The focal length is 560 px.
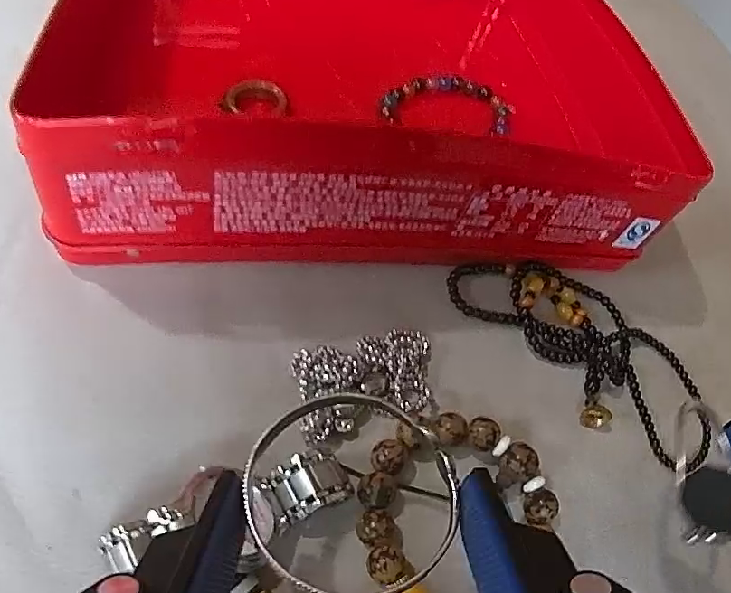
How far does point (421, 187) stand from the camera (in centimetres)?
16.9

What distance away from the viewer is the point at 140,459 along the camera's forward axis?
0.15 m

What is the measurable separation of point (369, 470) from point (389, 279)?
7.1 centimetres

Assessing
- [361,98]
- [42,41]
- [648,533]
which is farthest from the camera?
[361,98]

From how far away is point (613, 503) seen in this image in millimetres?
177

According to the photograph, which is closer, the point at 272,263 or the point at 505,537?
the point at 505,537

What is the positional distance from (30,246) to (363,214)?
0.392ft

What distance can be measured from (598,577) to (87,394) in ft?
0.48

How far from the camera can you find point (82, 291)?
170 millimetres

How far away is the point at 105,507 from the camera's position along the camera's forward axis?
0.14 metres

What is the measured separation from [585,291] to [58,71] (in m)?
0.22

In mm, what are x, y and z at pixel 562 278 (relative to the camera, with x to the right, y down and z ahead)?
(82, -8, 220)

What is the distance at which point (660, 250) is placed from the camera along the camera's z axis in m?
0.25

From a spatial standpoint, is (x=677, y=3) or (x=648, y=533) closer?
(x=648, y=533)

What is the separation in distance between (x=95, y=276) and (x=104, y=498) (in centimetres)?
7.6

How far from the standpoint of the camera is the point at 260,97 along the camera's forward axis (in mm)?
232

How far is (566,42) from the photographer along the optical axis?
0.28 m

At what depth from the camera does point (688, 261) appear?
25.7 cm

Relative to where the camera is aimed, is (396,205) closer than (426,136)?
No

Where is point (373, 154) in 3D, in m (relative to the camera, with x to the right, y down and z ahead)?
(0.002, -0.040, 0.154)

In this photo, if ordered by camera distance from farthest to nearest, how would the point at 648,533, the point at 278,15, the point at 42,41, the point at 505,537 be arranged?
the point at 278,15 > the point at 648,533 > the point at 42,41 > the point at 505,537

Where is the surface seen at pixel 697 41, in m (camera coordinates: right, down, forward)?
(0.345, -0.274, 0.461)

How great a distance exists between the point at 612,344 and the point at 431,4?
241mm
